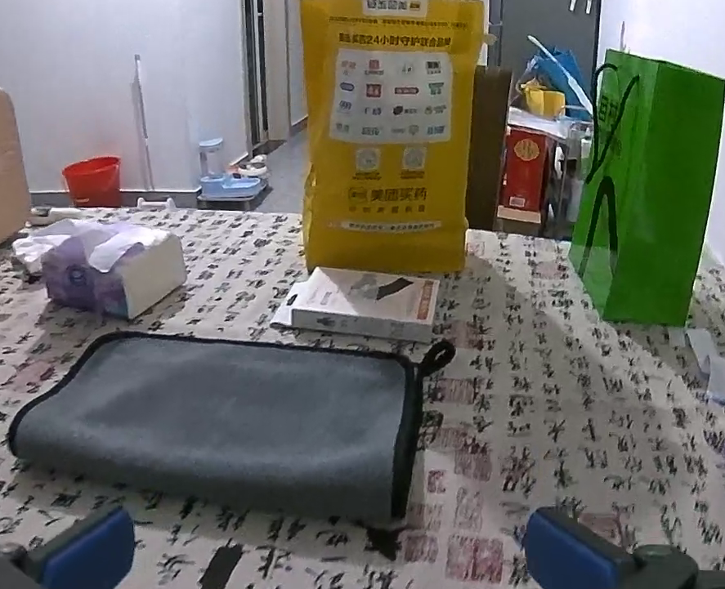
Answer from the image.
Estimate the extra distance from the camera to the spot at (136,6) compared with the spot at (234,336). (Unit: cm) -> 209.0 centimeters.
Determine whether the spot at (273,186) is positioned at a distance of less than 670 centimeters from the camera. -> Yes.
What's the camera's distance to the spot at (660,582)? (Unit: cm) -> 7.2 centimeters.
